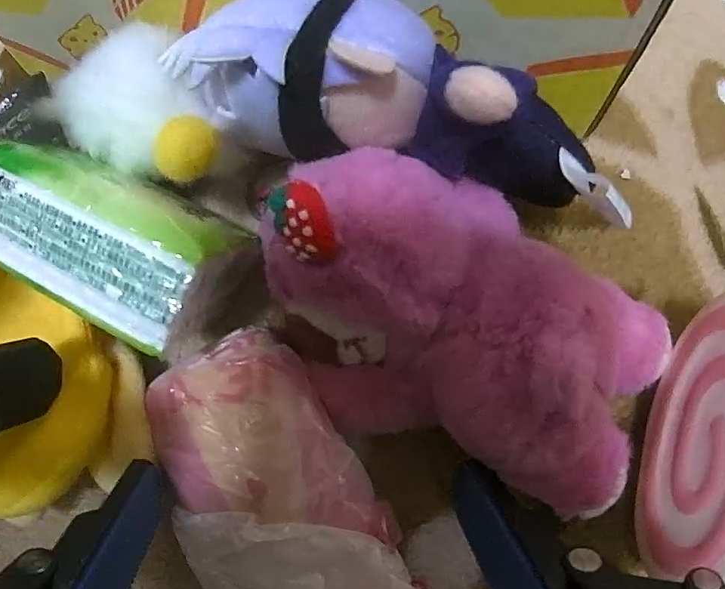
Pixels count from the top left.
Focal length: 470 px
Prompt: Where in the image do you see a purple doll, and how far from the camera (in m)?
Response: <334, 60>, 0.080 meters

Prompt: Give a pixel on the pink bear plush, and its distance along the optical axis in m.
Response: <431, 319>, 0.090 meters

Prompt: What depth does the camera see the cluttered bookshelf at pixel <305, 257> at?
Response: I don't see a cluttered bookshelf.

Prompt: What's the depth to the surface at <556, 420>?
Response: 0.083 meters or so.

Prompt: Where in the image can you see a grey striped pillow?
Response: I can't find the grey striped pillow in this picture.

